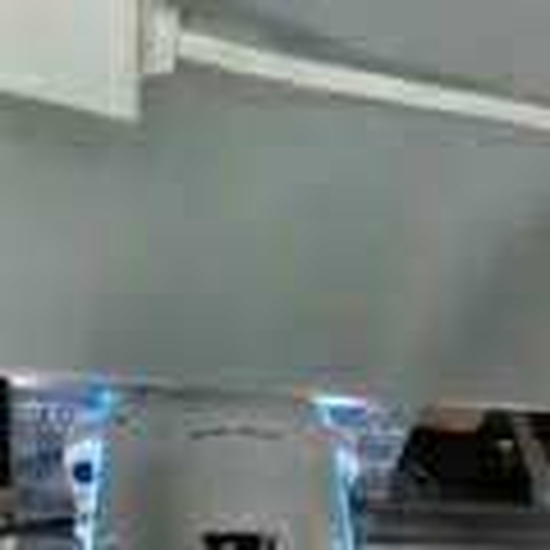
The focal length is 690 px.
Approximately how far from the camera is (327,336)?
0.883 feet

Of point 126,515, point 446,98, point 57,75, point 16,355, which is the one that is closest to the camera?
point 57,75

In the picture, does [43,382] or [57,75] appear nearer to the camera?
[57,75]

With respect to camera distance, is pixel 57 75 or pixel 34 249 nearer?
pixel 57 75

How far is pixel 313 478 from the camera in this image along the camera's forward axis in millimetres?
396

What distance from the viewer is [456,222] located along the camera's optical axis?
0.245 metres

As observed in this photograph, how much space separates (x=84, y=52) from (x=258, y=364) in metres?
0.139

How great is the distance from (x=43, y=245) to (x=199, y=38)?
9.0 centimetres

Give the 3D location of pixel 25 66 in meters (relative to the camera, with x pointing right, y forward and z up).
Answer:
(-0.066, 0.172, 0.056)

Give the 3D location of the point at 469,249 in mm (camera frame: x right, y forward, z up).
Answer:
(62, 252, 17)

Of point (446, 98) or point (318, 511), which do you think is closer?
point (446, 98)

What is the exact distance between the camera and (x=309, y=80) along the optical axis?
200mm

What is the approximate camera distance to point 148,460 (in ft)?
1.269

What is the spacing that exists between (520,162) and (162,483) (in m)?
0.250

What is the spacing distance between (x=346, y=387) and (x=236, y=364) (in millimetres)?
47

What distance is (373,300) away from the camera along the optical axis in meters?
0.261

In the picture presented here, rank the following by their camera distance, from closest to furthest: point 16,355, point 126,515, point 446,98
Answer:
point 446,98 < point 16,355 < point 126,515

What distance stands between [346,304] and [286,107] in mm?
80

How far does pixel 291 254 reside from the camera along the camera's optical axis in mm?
245

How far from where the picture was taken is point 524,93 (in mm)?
218

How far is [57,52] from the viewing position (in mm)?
171

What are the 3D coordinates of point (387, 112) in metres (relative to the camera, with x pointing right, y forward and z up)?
(0.028, 0.218, 0.058)

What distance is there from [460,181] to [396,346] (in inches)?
2.87
